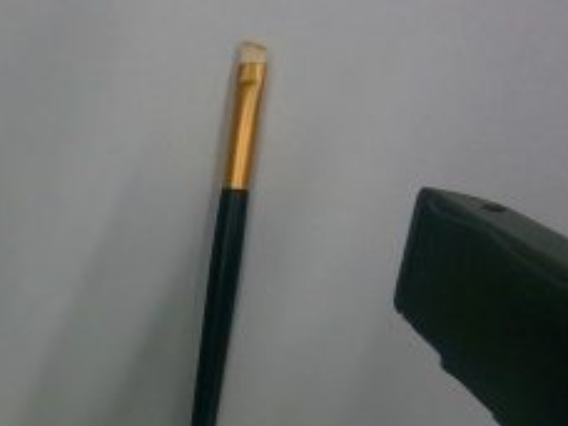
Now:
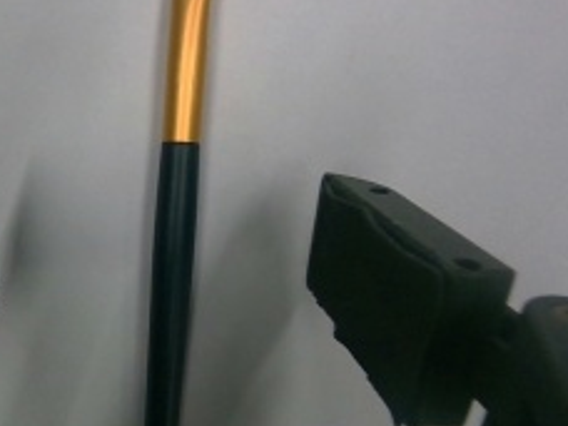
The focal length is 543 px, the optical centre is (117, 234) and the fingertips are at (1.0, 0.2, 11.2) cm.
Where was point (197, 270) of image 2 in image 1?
[241, 288]
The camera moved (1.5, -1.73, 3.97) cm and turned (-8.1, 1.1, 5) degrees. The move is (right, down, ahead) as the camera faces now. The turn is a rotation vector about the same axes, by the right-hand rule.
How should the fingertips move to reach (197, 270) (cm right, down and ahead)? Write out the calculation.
Match in image 1: (241, 288)
Lens distortion: small
Without the rotation = (241, 288) rotated by (8.1, -1.1, -5) degrees = (231, 201)
Parallax in y = 201 − 270 = -69 px
Pixels from centre = 201 − 234 = -33 px
Depth = (focal length × move down − pixels from centre × move ahead) / parallax = (543 × (-1.73) − (-33) × 3.97) / (-69) = (-939.39 − (-131.01)) / (-69) = -808.38 / (-69) = 11.7 cm
Right of the camera = (x − centre x) × depth / focal length = (197 − 117) × 11.7 / 543 = 1.7 cm
Down from the camera = (y − centre y) × depth / focal length = (270 − 234) × 11.7 / 543 = 0.8 cm
From the fingertips = (right, down, depth) − fingertips = (1.7, 0.8, 11.7) − (1.0, 0.2, 11.2) = (0.7, 0.6, 0.5) cm
Between the fingers? yes
